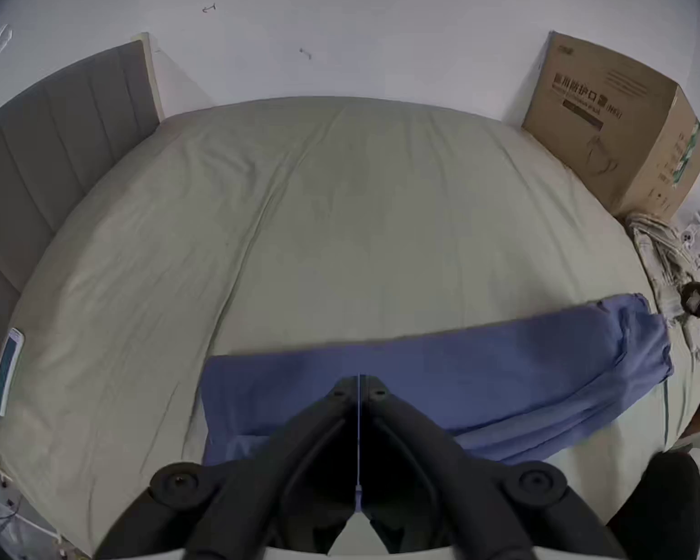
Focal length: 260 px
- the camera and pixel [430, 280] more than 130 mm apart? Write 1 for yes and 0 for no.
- 1
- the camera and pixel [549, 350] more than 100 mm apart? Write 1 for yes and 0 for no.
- 1
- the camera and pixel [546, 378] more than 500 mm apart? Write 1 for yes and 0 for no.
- 0
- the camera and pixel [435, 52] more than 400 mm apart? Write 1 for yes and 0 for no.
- 1
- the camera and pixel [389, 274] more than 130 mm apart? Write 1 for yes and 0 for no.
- 1
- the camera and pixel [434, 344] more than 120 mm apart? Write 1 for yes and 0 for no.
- 1
